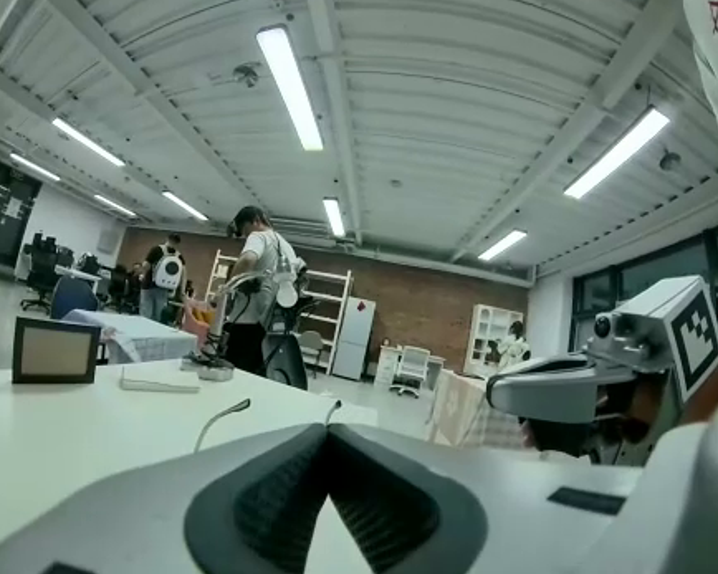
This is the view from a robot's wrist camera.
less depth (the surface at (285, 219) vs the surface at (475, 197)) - The surface at (475, 197).
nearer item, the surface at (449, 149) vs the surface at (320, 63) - The surface at (320, 63).
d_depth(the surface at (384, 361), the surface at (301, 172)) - 1.2 meters.
